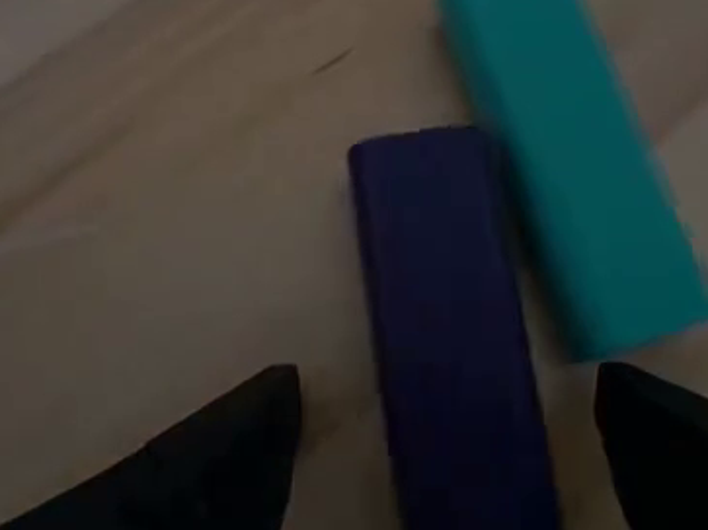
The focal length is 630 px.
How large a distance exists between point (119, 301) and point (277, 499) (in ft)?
0.15

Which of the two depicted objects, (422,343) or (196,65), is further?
(196,65)

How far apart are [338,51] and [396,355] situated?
0.207ft

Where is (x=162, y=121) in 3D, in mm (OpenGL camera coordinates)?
(-35, 27, -121)

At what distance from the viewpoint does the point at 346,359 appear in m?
0.11

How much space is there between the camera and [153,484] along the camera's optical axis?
6.5 cm

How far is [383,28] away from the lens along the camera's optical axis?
12.6 cm

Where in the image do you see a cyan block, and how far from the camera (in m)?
(574, 151), 0.104 m

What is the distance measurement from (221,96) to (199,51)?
11 millimetres

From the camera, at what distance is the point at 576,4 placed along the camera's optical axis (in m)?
0.11

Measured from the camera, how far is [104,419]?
10.7cm

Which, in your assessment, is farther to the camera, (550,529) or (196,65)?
(196,65)

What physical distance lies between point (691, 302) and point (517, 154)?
37mm

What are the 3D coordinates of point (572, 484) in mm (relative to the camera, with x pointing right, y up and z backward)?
(37, -37, -104)

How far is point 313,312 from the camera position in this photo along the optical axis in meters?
0.11

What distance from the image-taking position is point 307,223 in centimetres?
11.6

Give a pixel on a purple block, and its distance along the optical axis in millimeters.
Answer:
(457, 367), 96 millimeters

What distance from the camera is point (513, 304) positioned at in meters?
0.10
